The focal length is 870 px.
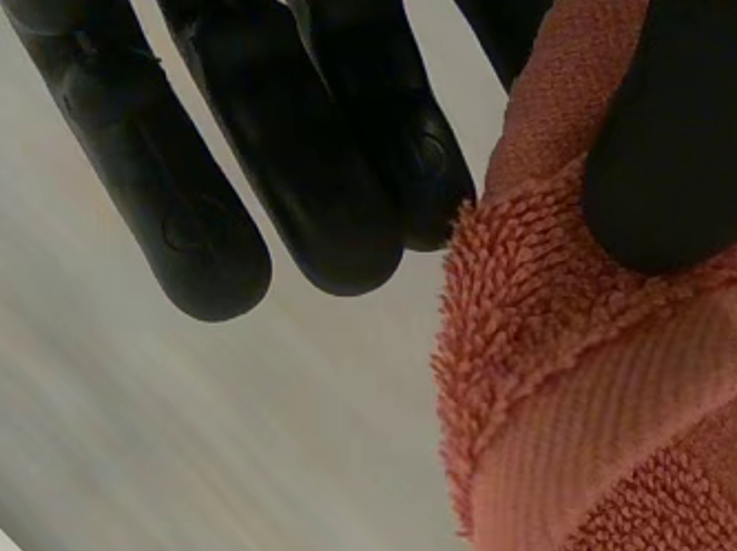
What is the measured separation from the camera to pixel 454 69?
0.54 meters

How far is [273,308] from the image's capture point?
1.774ft

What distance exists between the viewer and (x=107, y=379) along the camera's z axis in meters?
0.54

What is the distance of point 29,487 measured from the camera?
53.9cm

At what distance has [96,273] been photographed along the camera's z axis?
1.741 feet

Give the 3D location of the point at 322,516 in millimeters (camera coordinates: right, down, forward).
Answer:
(-29, 154, 556)

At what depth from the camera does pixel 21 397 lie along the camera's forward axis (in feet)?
1.75

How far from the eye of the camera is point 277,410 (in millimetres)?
547

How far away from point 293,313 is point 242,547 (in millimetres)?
153

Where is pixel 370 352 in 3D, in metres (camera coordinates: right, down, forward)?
(0.002, 0.049, 0.548)

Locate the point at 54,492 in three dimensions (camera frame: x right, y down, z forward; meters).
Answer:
(-0.189, 0.132, 0.541)

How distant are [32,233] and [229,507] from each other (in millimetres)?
203

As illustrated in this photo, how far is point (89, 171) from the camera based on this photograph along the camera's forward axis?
1.724 ft

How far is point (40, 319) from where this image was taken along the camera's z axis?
531 millimetres
